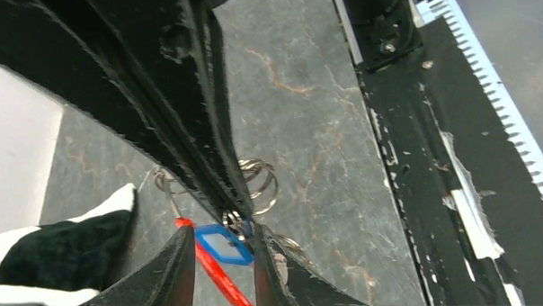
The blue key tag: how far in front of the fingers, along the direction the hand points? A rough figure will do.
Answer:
6 millimeters.
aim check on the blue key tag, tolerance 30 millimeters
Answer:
Yes.
